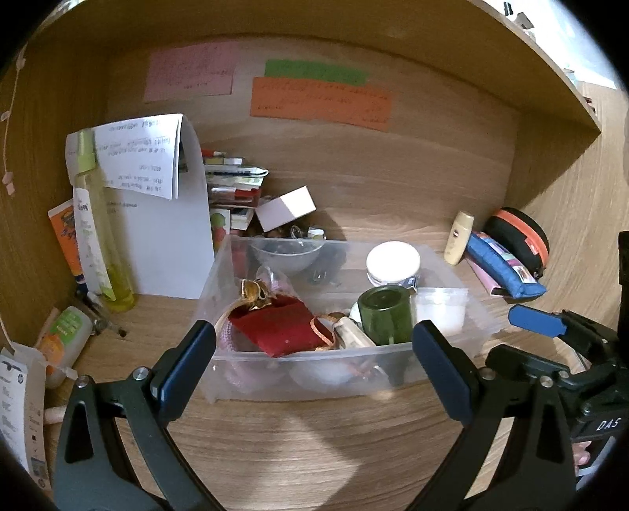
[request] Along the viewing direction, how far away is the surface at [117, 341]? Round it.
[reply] 7 in
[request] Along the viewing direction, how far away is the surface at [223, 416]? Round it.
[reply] 6 in
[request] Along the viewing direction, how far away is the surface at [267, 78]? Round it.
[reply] 11 in
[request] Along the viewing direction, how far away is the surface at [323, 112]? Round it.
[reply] 12 in
